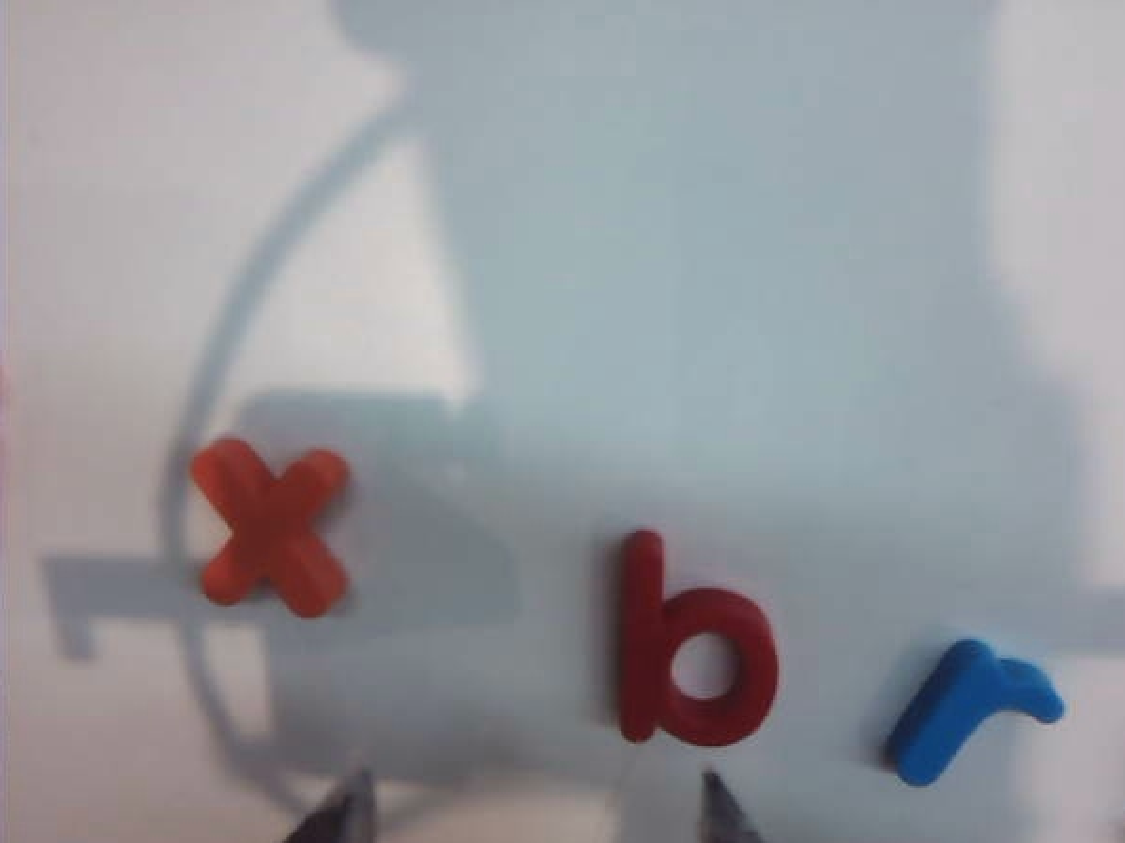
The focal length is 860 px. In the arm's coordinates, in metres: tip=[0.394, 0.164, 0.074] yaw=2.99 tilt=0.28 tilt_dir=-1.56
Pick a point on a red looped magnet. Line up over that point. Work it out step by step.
Red looped magnet: pixel (657, 627)
Where the gripper would land: (572, 635)
Error right in the image ≈ 0.013 m
Error up in the image ≈ 0.004 m
Image right, in the arm's axes = (cos(yaw), sin(yaw)) = (cos(2.99), sin(2.99)) = (-0.989, 0.151)
Image up, in the arm's axes = (-sin(yaw), cos(yaw)) = (-0.151, -0.989)
Move = error right * image right + error up * image up = 0.013 * (-0.989, 0.151) + 0.004 * (-0.151, -0.989) = (-0.013, -0.002) m
Target = tip + move = (0.394, 0.164) + (-0.013, -0.002) = (0.381, 0.162) m
Distance to move = sqrt((-0.013)^2 + (-0.002)^2) = 0.013 m
Lined up before the move (within 0.02 m)? 0.013 < 0.02, so yes
